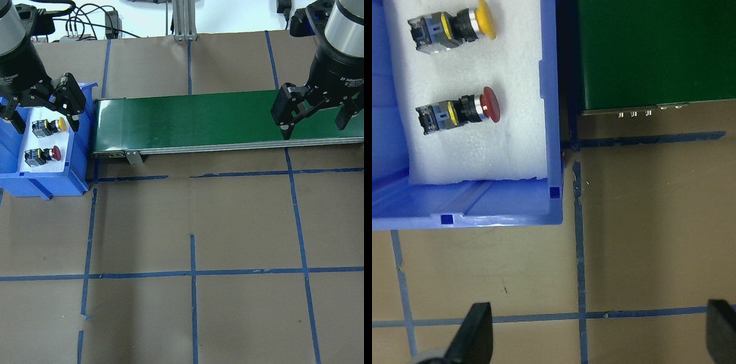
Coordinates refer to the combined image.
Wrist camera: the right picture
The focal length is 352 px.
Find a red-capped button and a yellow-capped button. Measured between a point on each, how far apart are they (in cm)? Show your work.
Red-capped button: at (460, 114), depth ≈ 36.4 cm
Yellow-capped button: at (454, 27), depth ≈ 34.7 cm
Difference across the image ≈ 8.3 cm
Depth difference = 36.4 - 34.7 = 1.7 cm
Distance = √(difference across the image² + depth difference²) = √(8.3² + 1.7²) = 8.5 cm
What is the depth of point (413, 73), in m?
0.38
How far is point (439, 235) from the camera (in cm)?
45.8
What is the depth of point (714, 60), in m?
0.34
